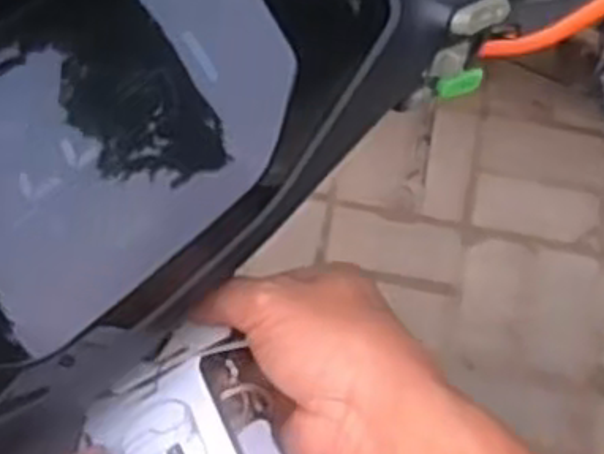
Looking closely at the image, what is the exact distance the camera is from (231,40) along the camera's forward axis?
39.6cm

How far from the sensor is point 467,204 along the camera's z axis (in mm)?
1512

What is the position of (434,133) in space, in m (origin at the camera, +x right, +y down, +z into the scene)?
(0.178, -0.126, 1.441)

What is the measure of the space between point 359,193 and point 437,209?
4.37 inches

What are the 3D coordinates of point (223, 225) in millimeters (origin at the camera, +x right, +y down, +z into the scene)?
(-29, -1, 395)

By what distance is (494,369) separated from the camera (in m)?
1.46

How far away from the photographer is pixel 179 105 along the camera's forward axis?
0.39m

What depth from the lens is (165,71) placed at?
386 millimetres

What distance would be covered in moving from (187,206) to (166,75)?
48 millimetres

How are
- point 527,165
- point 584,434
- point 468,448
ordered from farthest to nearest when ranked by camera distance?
point 527,165
point 584,434
point 468,448

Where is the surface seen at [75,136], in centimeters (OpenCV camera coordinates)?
(-7.9, -3.1, 36.8)

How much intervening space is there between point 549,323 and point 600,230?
0.17 m

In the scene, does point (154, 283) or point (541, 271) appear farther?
point (541, 271)

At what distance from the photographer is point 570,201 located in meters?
1.55

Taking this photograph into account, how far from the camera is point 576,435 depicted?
1378 mm

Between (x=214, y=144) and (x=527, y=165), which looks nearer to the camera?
(x=214, y=144)

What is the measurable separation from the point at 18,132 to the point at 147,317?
0.08 meters

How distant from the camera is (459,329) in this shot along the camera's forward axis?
4.802 feet

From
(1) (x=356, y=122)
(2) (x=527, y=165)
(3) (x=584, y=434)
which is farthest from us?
(2) (x=527, y=165)

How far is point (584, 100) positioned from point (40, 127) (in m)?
1.36

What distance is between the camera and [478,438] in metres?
0.35

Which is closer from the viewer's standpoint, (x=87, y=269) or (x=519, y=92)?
(x=87, y=269)

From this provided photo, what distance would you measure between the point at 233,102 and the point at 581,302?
1.16 meters
